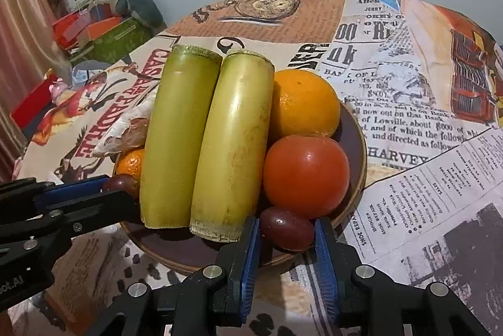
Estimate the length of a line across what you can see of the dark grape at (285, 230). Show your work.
Physical size: about 2.0 cm
Edges: (277, 248), (294, 212)
Size in pixels = sqrt((294 - 277)^2 + (248 - 212)^2) = 40 px
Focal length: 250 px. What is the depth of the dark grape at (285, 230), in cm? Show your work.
Depth = focal length * physical size / size in pixels = 250 * 2.0 / 40 = 12.5 cm
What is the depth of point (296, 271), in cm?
13.1
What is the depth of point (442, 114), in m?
0.19
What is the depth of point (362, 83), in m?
0.25
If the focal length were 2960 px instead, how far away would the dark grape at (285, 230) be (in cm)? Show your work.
Depth = focal length * physical size / size in pixels = 2960 * 2.0 / 40 = 148.0 cm
